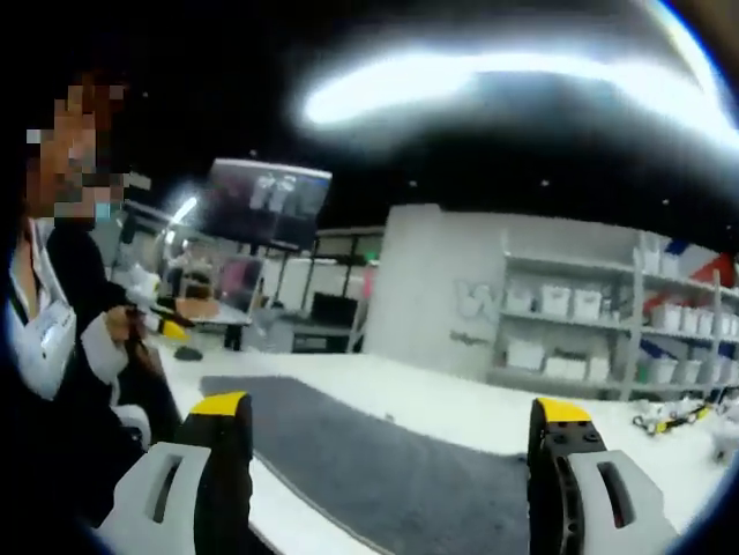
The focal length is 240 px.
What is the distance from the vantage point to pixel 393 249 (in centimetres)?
328.1

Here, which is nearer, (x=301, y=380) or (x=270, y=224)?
(x=301, y=380)

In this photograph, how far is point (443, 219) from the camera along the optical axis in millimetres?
3218

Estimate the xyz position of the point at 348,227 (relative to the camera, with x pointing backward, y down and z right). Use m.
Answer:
(-4.557, -1.160, -0.709)

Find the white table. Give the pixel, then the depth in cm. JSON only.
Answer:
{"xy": [462, 416], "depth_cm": 63.9}

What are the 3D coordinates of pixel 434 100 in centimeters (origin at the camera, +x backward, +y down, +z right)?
(-170.4, -169.3, 44.4)

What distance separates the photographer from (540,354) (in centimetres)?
201.1

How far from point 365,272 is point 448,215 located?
5.787 feet

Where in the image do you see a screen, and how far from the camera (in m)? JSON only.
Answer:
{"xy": [268, 202], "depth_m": 0.874}

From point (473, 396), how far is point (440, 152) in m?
2.47

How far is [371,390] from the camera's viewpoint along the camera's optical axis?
79.1 cm

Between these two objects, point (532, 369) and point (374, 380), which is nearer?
point (374, 380)

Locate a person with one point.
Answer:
[58,347]

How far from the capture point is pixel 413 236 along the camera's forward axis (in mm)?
3241

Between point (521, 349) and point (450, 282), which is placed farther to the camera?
point (450, 282)

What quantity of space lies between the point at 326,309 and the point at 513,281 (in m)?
2.96

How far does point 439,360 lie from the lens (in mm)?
2872

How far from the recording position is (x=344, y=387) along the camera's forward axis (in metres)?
0.75

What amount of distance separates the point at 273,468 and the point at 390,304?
9.561 ft

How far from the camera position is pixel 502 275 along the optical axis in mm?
2134

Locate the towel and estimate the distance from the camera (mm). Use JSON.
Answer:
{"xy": [381, 463], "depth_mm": 350}
